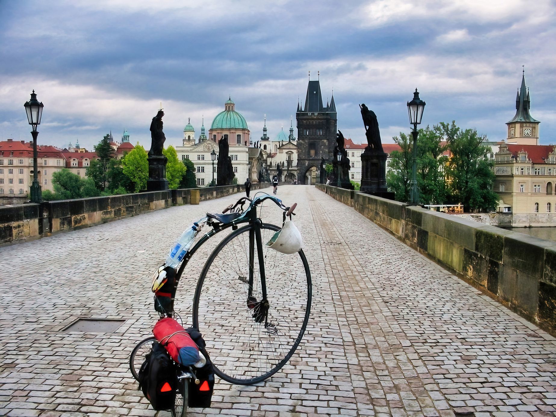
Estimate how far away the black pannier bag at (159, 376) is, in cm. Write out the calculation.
Edge pixels: (157, 341), (157, 410)
True size ≈ 36.3 cm
Apparent size = 410 − 341 = 69 px
Focal length ≈ 530 px
Distance = focal length × true size / apparent size = 530 × 36.3 / 69 = 278.8 cm
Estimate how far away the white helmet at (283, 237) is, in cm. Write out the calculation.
Edge pixels: (292, 221), (269, 247)
True size ≈ 23.1 cm
Apparent size = √((292 − 269)² + (247 − 221)²) = 35 px
Distance = focal length × true size / apparent size = 530 × 23.1 / 35 = 349.8 cm
